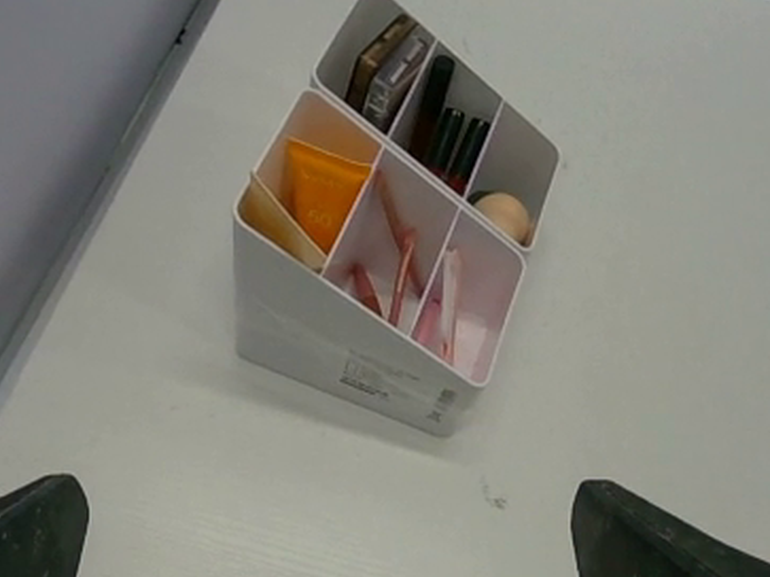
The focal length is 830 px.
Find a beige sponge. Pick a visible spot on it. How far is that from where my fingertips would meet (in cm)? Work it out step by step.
Where the fingertips would meet: pixel (329, 487), depth ~ 14.9 cm
Beige sponge: pixel (501, 215), depth ~ 49.8 cm
Forward = object depth - fingertip depth = 49.8 - 14.9 = 34.9 cm
Right of the fingertips ~ 9.0 cm
Down from the fingertips ~ -12.3 cm
Straight-line distance = sqrt(forward**2 + right**2 + down**2) = sqrt(34.9**2 + 9.0**2 + (-12.3)**2) = 38.1 cm
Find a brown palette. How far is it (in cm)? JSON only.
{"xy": [387, 66], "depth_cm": 44.1}
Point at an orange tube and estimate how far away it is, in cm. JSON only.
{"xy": [323, 189], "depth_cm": 43.9}
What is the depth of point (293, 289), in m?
0.414
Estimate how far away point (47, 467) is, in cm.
45.3
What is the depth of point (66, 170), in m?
0.537
